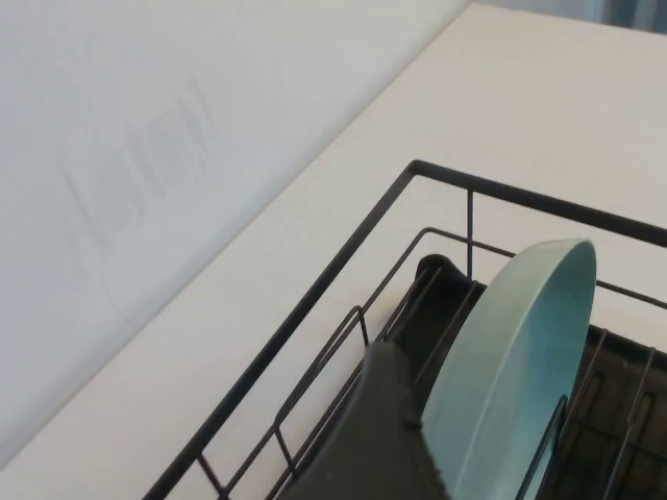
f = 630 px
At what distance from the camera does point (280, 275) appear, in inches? 21.1 in
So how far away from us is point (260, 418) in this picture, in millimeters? 446 mm
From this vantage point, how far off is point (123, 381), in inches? 19.2 in
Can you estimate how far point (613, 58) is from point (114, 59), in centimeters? 47.2 cm
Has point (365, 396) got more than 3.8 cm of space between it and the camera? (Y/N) Y
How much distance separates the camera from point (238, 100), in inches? 19.6 in
